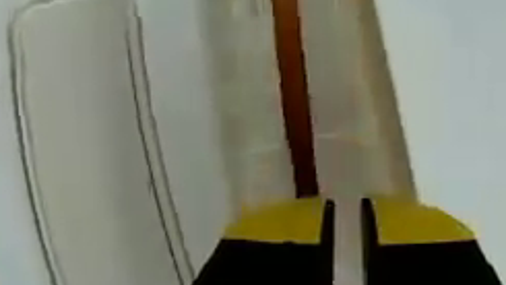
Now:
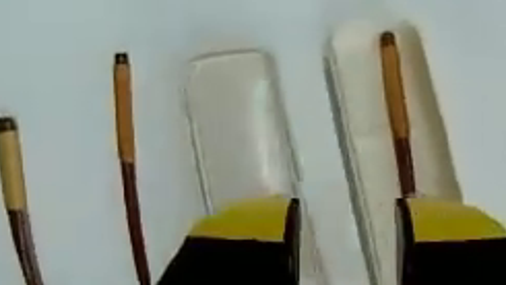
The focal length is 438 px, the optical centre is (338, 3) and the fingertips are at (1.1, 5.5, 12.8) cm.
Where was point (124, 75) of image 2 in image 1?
out of view
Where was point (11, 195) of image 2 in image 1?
out of view
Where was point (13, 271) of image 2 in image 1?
out of view
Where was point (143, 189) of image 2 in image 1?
out of view
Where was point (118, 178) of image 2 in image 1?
out of view
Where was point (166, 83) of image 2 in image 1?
out of view
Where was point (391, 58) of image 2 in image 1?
out of view
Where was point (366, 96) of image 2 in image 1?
[247, 39]
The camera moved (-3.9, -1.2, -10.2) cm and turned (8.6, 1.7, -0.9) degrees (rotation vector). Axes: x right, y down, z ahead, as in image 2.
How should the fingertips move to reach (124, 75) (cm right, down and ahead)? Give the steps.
Same point in image 1: out of view, so can't triangulate
Depth ≈ 21.9 cm
Right of the camera ≈ -11.8 cm
Down from the camera ≈ 4.0 cm
From the fingertips = (right, down, depth) − fingertips = (-11.8, 4.0, 21.9) − (1.1, 5.5, 12.8) = (-12.9, -1.5, 9.1) cm
Between the fingers? no
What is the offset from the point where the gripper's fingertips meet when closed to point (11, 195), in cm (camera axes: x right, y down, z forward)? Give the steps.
Same point in image 1: out of view, so can't triangulate
Depth ≈ 17.2 cm
Right of the camera ≈ -17.9 cm
Down from the camera ≈ 10.5 cm
From the fingertips = (right, down, depth) − fingertips = (-17.9, 10.5, 17.2) − (1.1, 5.5, 12.8) = (-19.0, 5.0, 4.4) cm
Between the fingers? no
